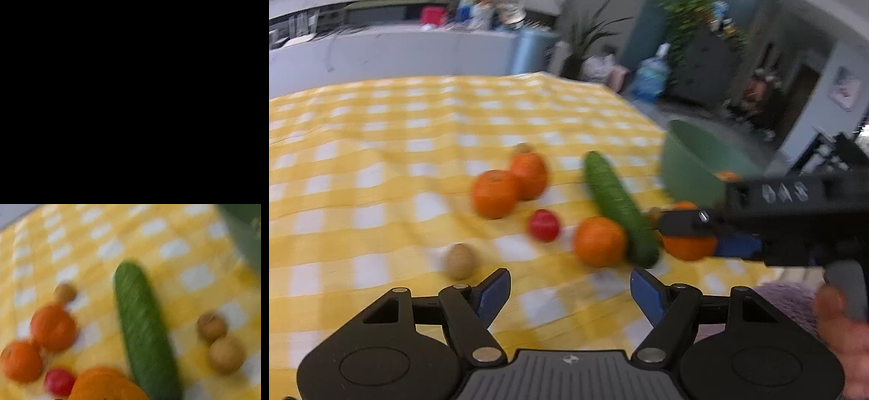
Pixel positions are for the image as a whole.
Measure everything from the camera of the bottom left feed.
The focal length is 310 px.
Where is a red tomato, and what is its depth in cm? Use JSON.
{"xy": [59, 382], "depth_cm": 25.8}
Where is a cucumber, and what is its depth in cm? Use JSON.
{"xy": [147, 339], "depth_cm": 22.7}
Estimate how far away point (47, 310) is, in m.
0.288
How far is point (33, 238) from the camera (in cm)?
47.6
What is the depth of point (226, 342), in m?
0.215
